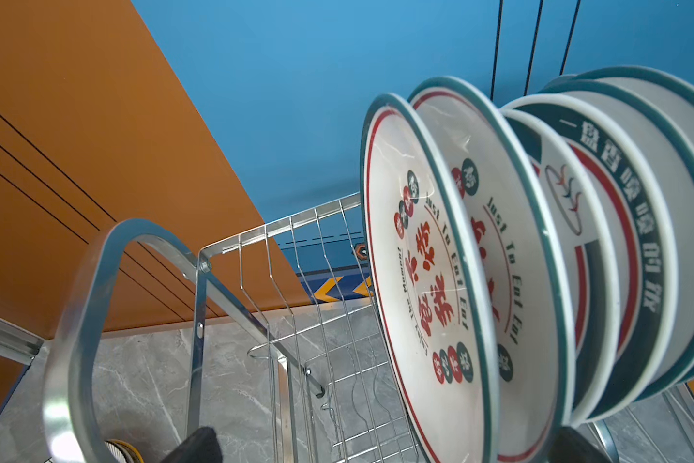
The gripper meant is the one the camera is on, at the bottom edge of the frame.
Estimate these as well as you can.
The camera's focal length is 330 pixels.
gripper approach distance the dish rack at pixel (81, 378): 4.2 cm
